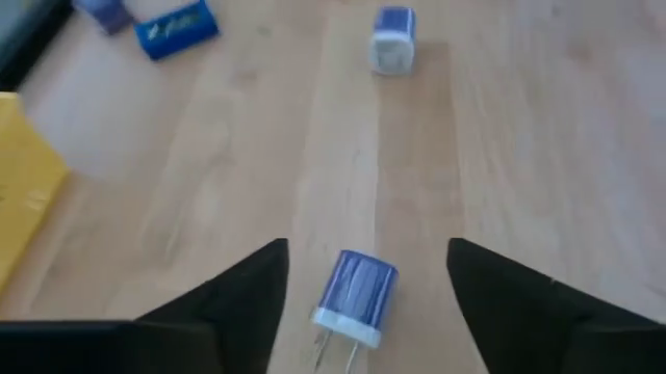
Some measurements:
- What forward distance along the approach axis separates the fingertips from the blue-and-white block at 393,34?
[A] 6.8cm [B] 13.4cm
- B
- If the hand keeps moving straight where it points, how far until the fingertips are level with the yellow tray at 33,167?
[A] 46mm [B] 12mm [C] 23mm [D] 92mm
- D
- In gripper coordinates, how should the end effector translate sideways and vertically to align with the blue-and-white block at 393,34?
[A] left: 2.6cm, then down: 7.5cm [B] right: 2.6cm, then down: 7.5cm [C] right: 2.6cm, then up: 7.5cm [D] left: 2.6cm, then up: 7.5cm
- C
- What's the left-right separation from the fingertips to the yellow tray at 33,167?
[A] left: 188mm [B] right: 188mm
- A
